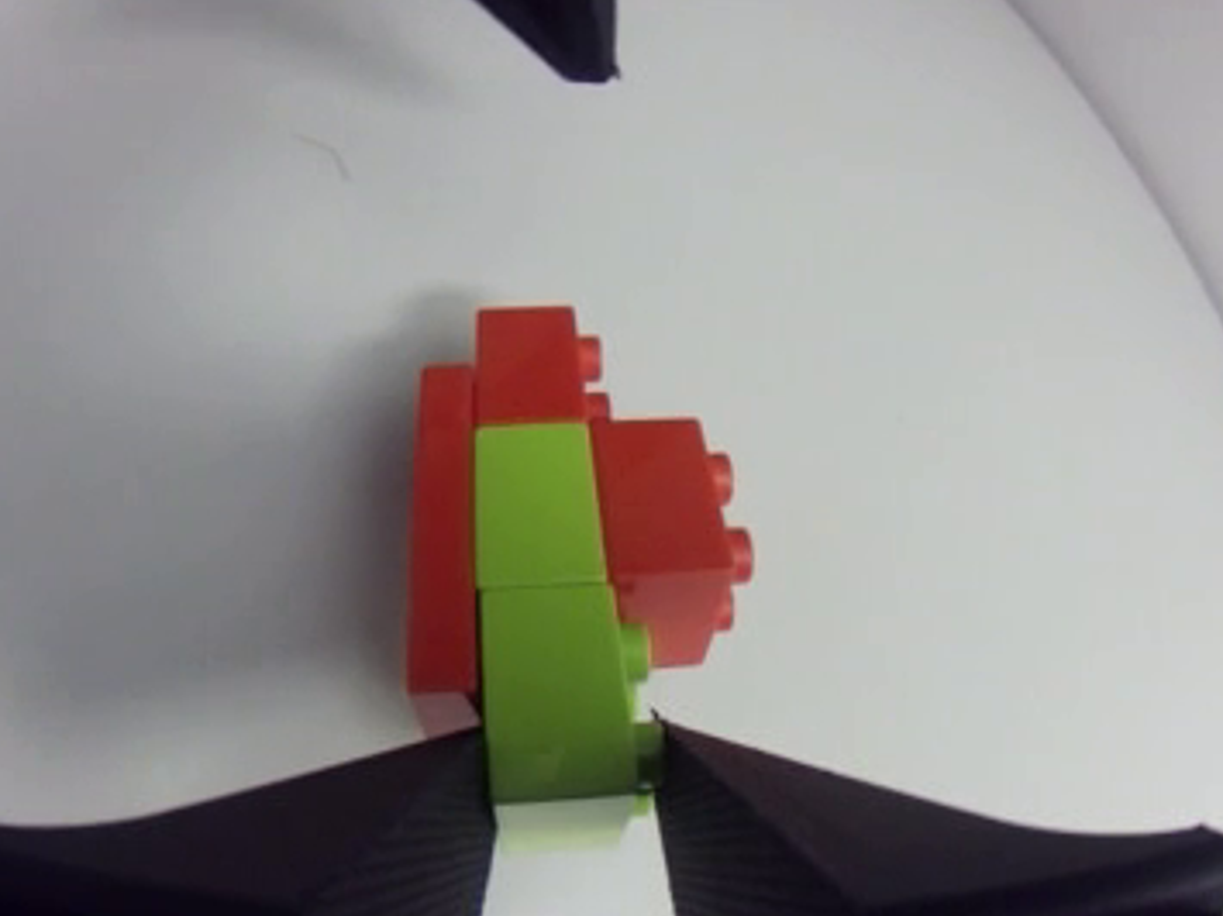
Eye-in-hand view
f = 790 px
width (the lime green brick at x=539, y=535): 2 cm.
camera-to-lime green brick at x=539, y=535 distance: 12 cm.
